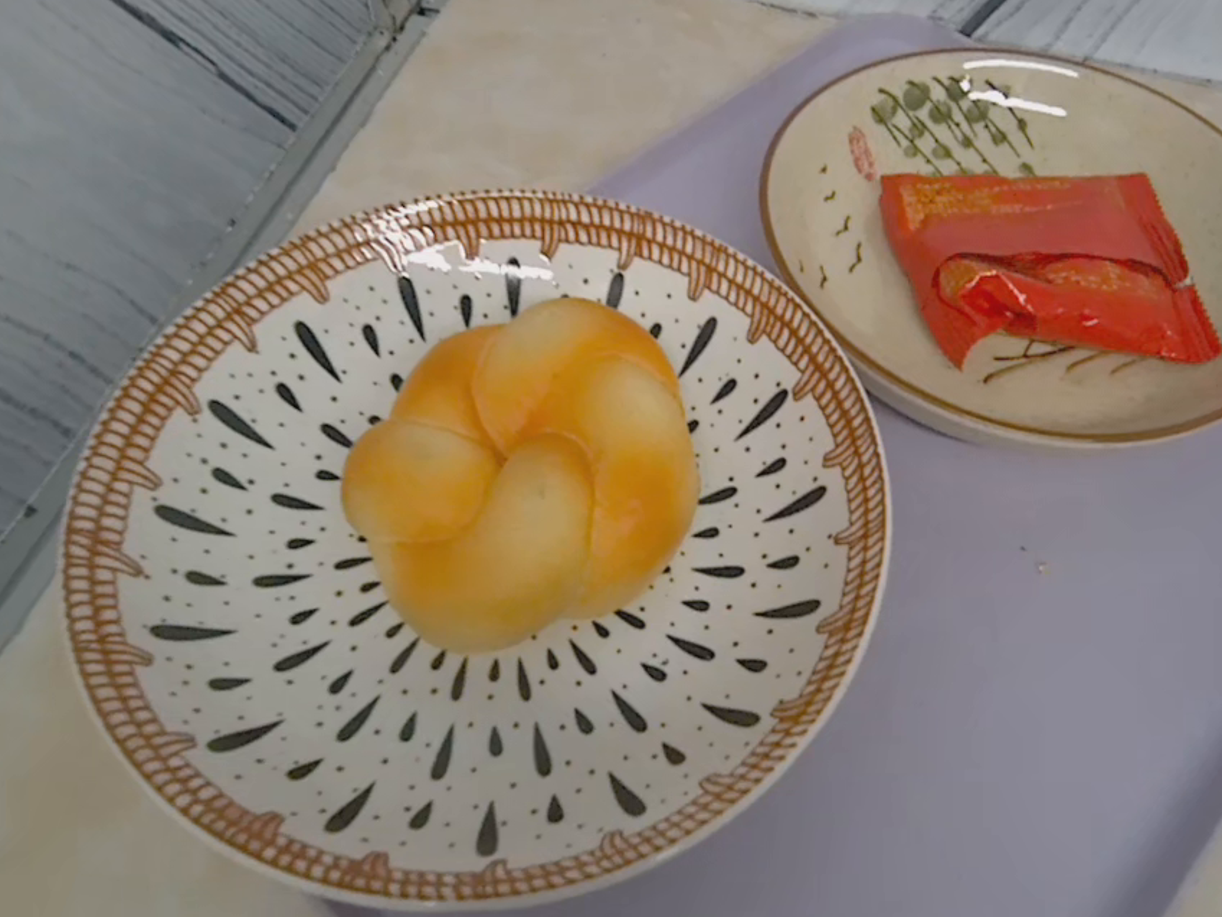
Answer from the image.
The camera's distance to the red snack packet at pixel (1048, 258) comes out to 12.6 in.
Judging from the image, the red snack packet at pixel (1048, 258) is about 3.8 in long.
